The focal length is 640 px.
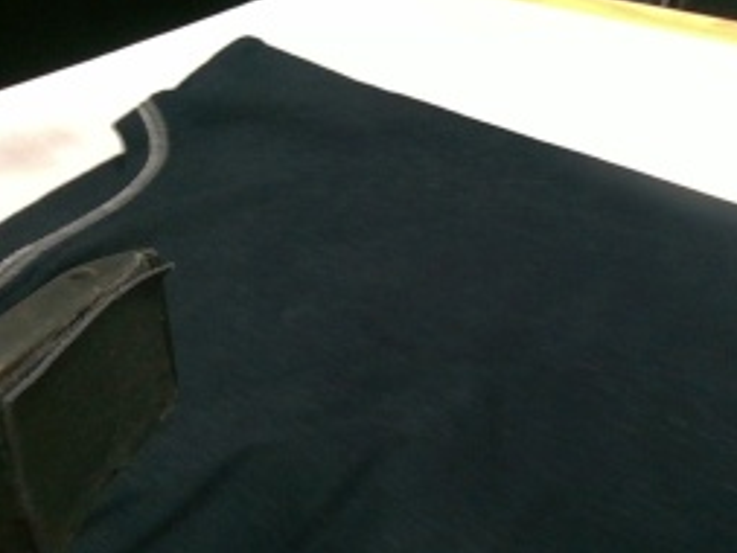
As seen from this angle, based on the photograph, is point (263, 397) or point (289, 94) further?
point (289, 94)

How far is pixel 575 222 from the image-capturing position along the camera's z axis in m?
0.256

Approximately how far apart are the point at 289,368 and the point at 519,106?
0.219m

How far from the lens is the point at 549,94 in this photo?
1.184 feet

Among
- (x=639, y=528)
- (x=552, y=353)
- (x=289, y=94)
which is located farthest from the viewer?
(x=289, y=94)

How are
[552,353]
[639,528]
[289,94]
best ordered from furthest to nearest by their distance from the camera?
[289,94]
[552,353]
[639,528]

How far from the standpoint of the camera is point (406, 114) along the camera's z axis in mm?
338

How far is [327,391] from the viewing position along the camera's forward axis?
0.209 m

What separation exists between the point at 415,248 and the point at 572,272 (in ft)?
0.208

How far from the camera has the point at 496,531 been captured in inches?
6.53

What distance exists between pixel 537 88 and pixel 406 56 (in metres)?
0.100

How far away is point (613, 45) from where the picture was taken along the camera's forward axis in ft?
1.327

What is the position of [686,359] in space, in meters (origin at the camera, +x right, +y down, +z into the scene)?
(0.104, 0.027, 0.198)

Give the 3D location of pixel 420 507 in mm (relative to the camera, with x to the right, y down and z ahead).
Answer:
(15, 63, 173)

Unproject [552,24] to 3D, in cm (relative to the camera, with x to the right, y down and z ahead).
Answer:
(13.4, -18.4, 44.4)

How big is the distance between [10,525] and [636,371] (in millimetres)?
180

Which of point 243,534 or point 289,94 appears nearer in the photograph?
point 243,534

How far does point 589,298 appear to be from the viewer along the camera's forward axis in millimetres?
224

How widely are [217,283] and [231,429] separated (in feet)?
0.244

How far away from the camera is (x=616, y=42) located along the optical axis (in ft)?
1.344

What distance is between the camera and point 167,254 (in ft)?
0.908

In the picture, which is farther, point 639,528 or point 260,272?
point 260,272

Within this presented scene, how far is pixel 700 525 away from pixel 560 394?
0.053 m
